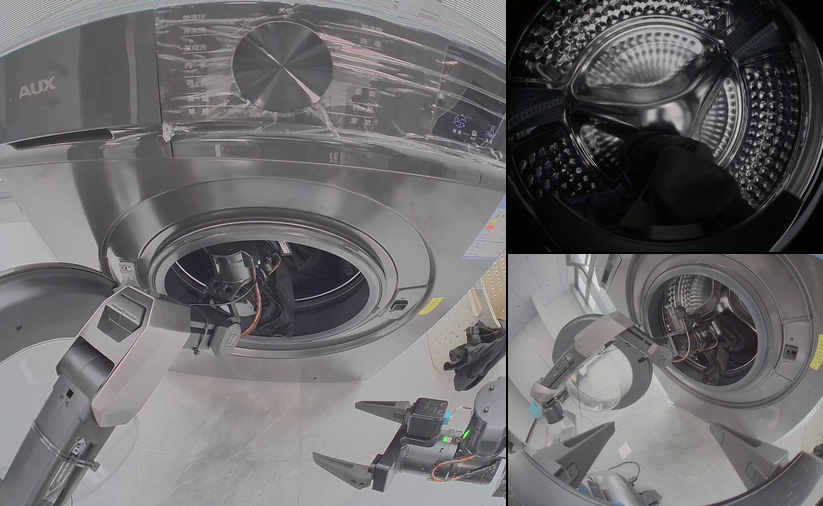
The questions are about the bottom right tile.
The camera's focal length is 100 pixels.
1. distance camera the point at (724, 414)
The depth of the point at (724, 414) is 341 millimetres.
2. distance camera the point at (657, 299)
The depth of the point at (657, 299) is 216 millimetres.
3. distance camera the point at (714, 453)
The depth of the point at (714, 453) is 391 millimetres.
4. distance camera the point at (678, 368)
The depth of the point at (678, 368) is 358 millimetres.
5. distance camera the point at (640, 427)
The depth of the point at (640, 427) is 655 millimetres.
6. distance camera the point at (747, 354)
The depth of the point at (747, 354) is 284 millimetres.
